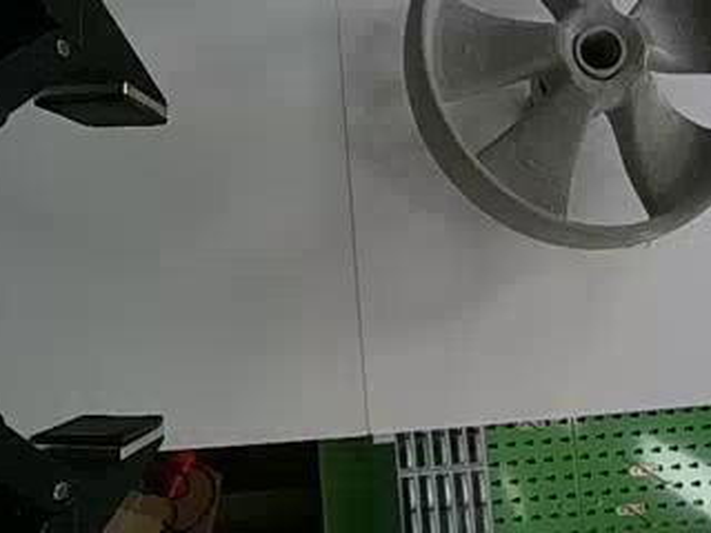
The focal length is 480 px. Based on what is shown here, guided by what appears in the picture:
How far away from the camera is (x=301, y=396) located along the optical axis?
0.442 m

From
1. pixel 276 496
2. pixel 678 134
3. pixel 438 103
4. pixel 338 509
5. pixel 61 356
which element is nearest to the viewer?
pixel 438 103

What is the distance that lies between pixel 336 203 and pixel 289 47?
0.163m

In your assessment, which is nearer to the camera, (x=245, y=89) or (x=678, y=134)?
(x=678, y=134)

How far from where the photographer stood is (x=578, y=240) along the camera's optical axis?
343mm

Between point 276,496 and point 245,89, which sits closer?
point 245,89

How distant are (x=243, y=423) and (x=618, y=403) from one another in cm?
34.6

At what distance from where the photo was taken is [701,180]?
36.0 cm

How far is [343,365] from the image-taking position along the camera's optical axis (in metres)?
0.443

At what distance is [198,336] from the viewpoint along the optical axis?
1.483 feet

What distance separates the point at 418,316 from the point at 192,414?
8.89 inches

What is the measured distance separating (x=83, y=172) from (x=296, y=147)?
0.205 metres

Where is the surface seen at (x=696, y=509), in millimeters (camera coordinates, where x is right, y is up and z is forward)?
(916, -655, 1215)

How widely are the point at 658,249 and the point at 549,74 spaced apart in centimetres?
20.9

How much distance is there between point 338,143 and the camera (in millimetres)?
463

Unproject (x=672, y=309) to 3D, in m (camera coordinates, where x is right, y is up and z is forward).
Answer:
(0.297, -0.041, 0.430)

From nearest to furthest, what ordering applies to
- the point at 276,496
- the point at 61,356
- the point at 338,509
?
the point at 61,356 < the point at 338,509 < the point at 276,496

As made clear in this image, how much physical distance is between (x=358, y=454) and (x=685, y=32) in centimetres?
52.1

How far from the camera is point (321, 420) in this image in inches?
17.30

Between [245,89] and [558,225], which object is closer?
[558,225]

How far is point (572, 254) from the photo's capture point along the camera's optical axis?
0.440m

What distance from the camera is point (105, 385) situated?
17.77 inches

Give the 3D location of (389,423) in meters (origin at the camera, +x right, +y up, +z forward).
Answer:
(0.032, -0.143, 0.436)
